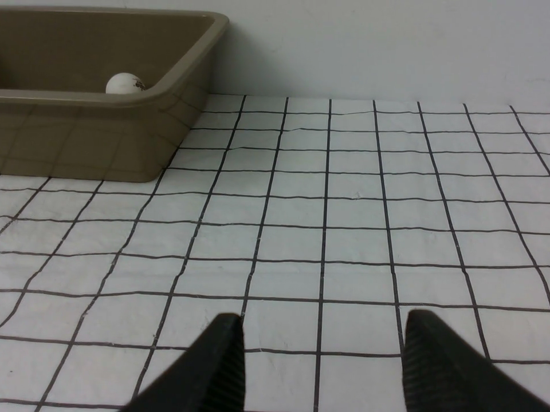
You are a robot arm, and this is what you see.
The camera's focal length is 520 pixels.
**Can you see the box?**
Yep.

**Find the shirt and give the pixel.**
I can't spot any shirt.

